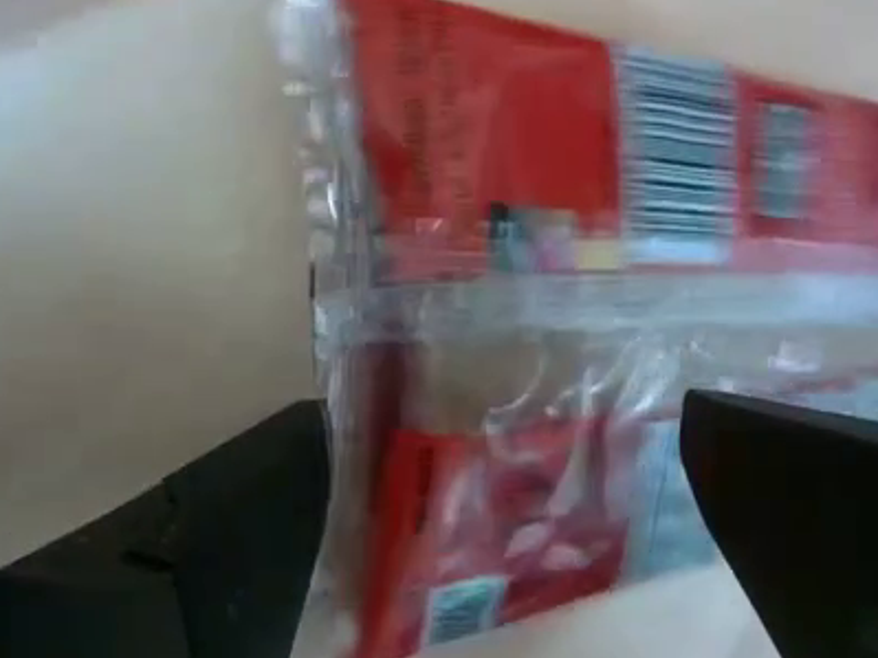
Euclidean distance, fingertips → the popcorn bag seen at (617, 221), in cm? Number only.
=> 4.6
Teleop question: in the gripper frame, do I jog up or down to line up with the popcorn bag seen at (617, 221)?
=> up
